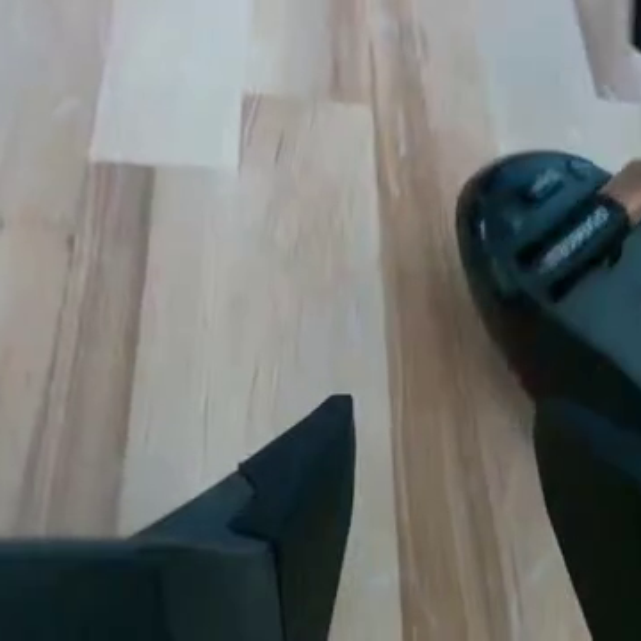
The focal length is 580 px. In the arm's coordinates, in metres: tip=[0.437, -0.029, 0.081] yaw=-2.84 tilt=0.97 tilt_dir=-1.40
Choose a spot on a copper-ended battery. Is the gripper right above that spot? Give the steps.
Copper-ended battery: at (629, 187)
Where the gripper would land: (398, 517)
Gap right in the image ≈ 0.052 m
Gap up in the image ≈ 0.072 m
Image right, in the arm's axes = (cos(yaw), sin(yaw)) = (cos(-2.84), sin(-2.84)) = (-0.955, -0.297)
Image up, in the arm's axes = (-sin(yaw), cos(yaw)) = (0.297, -0.955)
Move = gap right × image right + gap up × image up = 0.052 × (-0.955, -0.297) + 0.072 × (0.297, -0.955) = (-0.028, -0.084) m
Target = tip + move = (0.437, -0.029) + (-0.028, -0.084) = (0.409, -0.113) m
Distance to move = √((-0.028)² + (-0.084)²) = 0.089 m
Lined up (within 0.02 m)? 0.089 ≥ 0.02, so no
